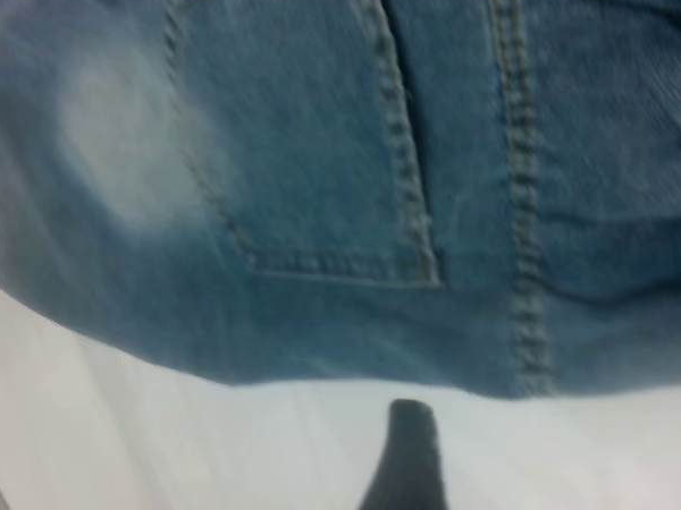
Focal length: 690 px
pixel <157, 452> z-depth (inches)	19.7
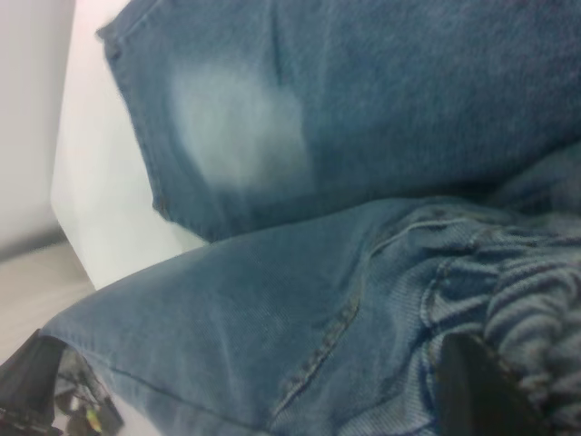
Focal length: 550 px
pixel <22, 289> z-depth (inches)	42.1
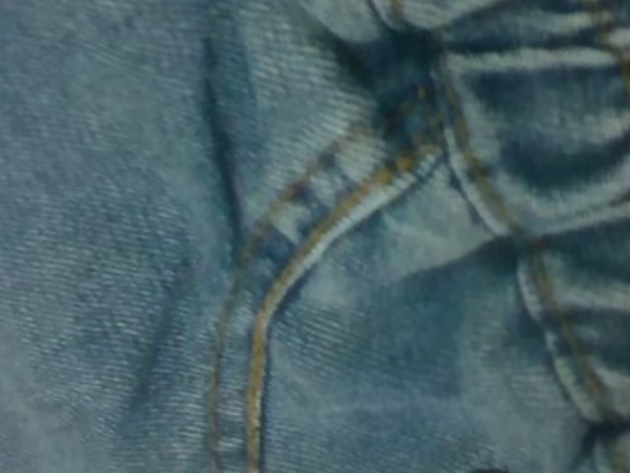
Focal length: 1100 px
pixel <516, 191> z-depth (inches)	6.0
